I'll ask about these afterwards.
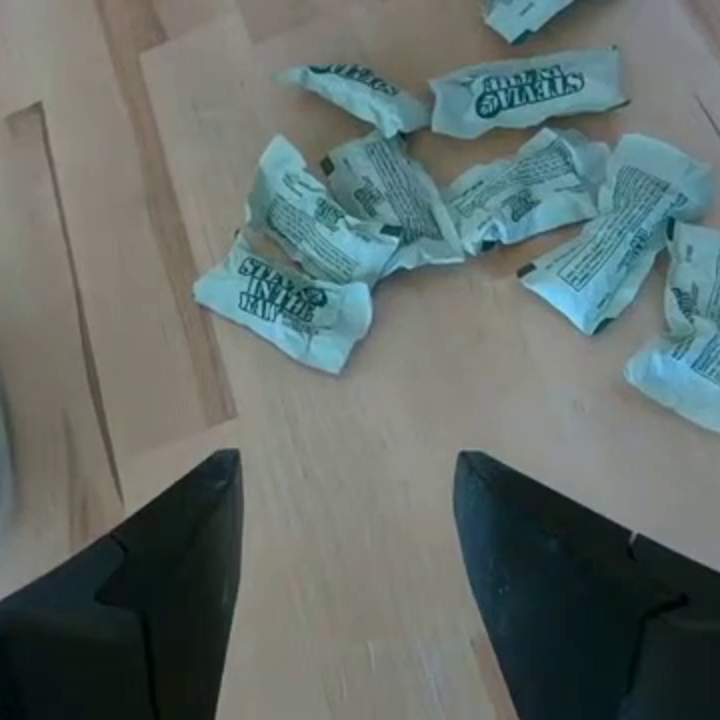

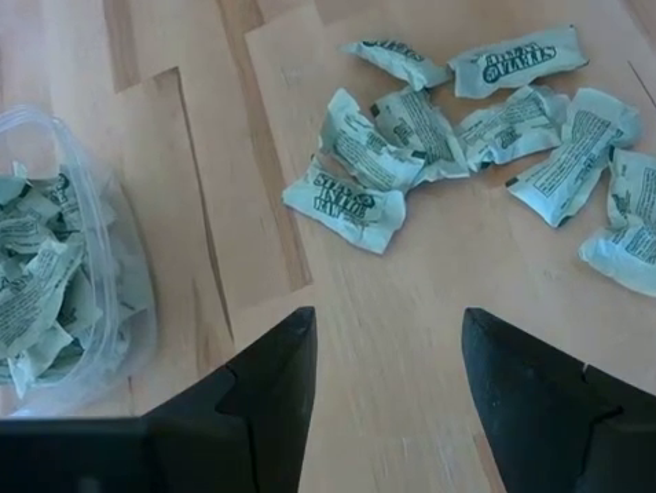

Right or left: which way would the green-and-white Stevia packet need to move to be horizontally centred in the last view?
left
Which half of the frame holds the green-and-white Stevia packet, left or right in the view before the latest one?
right
